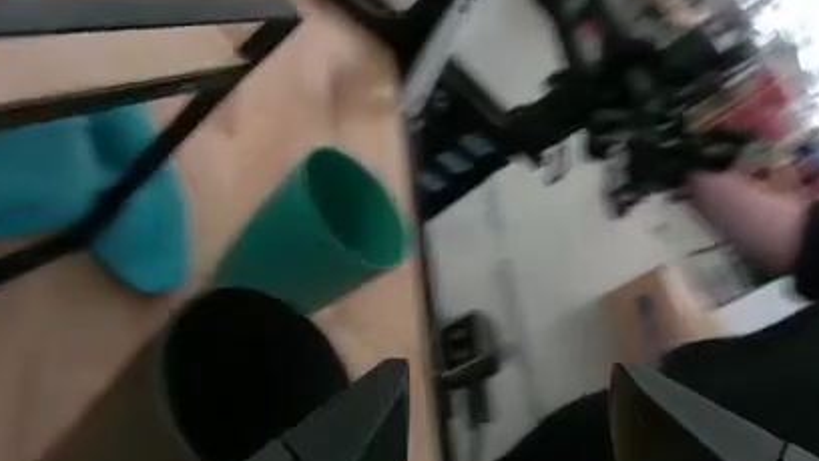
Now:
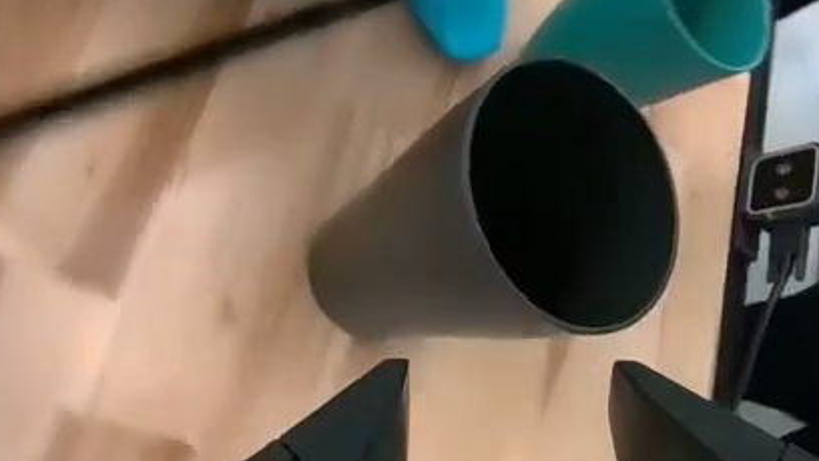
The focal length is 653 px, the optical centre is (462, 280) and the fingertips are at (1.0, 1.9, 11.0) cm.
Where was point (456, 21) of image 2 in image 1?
[139, 261]
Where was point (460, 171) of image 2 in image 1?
[156, 401]
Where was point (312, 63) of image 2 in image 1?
out of view
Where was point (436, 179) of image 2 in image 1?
[134, 412]
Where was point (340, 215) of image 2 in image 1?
[43, 457]
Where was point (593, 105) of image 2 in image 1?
[267, 326]
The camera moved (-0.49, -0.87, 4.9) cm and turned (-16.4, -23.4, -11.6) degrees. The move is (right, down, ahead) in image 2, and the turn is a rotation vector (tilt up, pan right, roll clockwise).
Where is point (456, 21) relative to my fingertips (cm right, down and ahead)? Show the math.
Same point in image 1: (139, 261)
Lens distortion: small
Corrected for the turn = (139, 261) rotated by (16.4, 23.4, 11.6) degrees = (447, 41)
Parallax in y = 41 − 21 = 20 px
Pixels from centre = 41 − 280 = -239 px
Depth = (focal length × move down − pixels from centre × move ahead) / parallax = (653 × (-0.87) − (-239) × 4.9) / 20 = (-568.11 − (-1171.1)) / 20 = 602.99 / 20 = 30.1 cm
Right of the camera = (x − centre x) × depth / focal length = (456 − 462) × 30.1 / 653 = -0.3 cm
Down from the camera = (y − centre y) × depth / focal length = (21 − 280) × 30.1 / 653 = -11.9 cm
From the fingertips = (right, down, depth) − fingertips = (-0.3, -11.9, 30.1) − (1.0, 1.9, 11.0) = (-1.3, -13.8, 19.1) cm
Is that point where the fingertips would close? no
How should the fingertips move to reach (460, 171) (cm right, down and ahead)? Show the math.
Same point in image 1: (156, 401)
Lens distortion: small, but the parallax is too slight for a reliable depth
Depth by eye ≈ 15.5 cm
Right of the camera = (x − centre x) × depth / focal length = (460 − 462) × 15.5 / 653 = 0.0 cm
Down from the camera = (y − centre y) × depth / focal length = (171 − 280) × 15.5 / 653 = -2.6 cm
From the fingertips = (right, down, depth) − fingertips = (0.0, -2.6, 15.5) − (1.0, 1.9, 11.0) = (-1.0, -4.5, 4.5) cm
Is that point where the fingertips would close? no
